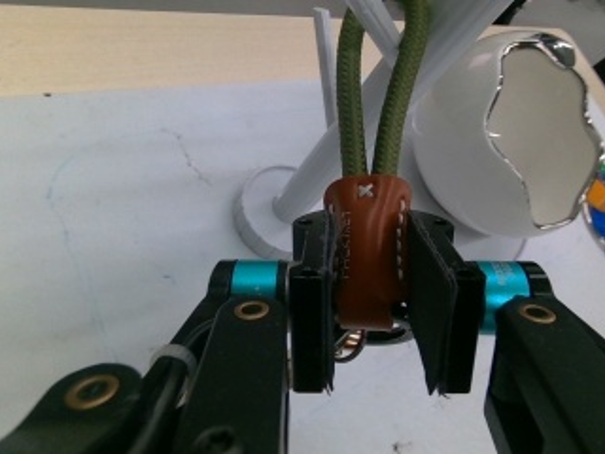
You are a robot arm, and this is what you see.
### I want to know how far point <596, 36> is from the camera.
92.0 inches.

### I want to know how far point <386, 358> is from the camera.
9.6 inches.

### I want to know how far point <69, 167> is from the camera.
8.5 inches.

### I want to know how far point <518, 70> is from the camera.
10.2 inches.

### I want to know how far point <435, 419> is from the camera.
9.5 inches.

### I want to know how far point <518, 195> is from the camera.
8.8 inches.

